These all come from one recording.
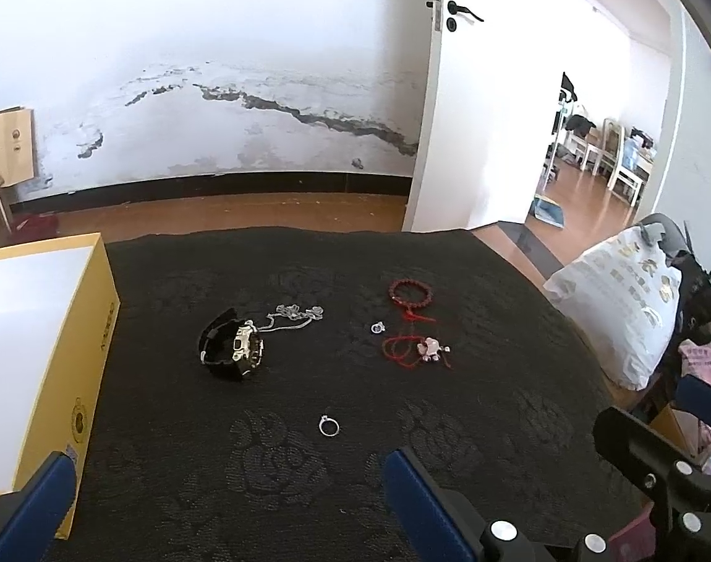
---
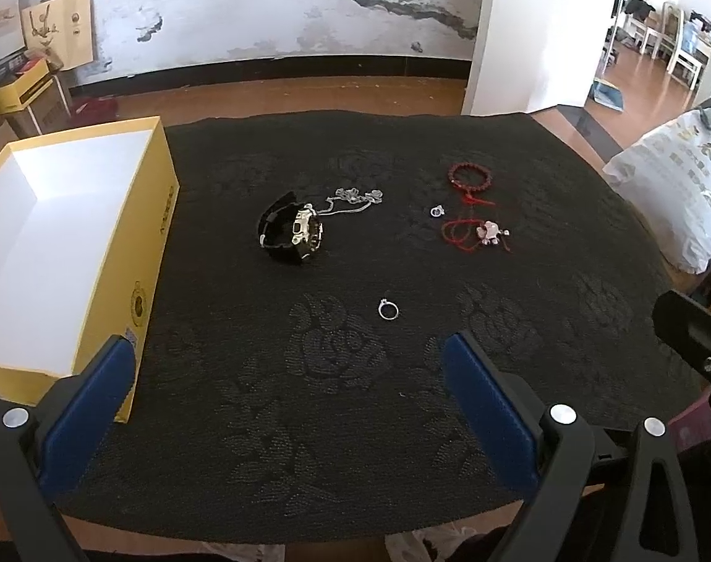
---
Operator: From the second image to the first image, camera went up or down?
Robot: up
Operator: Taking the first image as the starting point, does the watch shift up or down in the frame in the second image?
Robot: up
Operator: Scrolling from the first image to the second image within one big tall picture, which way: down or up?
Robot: down
